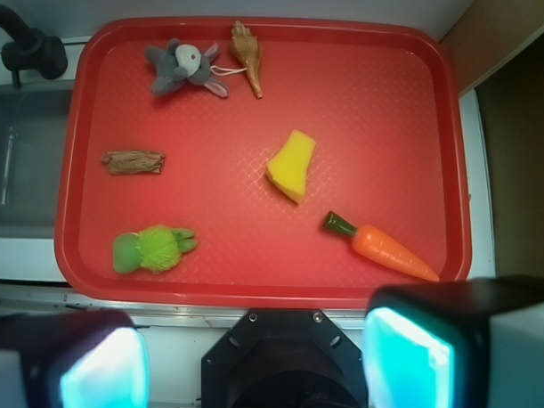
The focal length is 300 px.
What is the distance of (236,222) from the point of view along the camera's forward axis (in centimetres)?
29.3

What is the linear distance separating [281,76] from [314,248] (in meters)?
0.186

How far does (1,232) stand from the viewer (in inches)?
11.17

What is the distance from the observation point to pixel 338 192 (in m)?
0.303

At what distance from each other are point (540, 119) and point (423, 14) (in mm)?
163

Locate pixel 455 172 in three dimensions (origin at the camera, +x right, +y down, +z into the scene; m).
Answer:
(0.189, -0.033, 0.302)

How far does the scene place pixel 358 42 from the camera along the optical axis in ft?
1.067

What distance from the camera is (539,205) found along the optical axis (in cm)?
25.9

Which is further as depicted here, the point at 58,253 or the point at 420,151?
the point at 420,151

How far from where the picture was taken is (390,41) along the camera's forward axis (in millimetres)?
326

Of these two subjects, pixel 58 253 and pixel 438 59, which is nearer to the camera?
pixel 58 253

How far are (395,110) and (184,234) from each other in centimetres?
25.7

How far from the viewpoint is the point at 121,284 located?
27.2 cm

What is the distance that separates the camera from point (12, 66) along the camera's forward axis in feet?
0.922

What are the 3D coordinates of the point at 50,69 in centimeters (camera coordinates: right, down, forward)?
(-24.4, -15.0, 29.6)

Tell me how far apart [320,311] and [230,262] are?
0.322 ft

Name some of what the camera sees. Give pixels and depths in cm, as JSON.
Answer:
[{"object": "toy carrot", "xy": [386, 249], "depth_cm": 28.0}, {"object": "grey plush mouse", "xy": [180, 67], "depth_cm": 28.1}, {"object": "tan spiral seashell", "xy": [247, 53], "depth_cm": 30.4}, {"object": "wood chip", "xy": [133, 161], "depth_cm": 28.2}, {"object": "yellow sponge", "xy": [291, 165], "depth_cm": 27.5}, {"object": "red tray", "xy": [379, 126], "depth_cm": 31.6}]
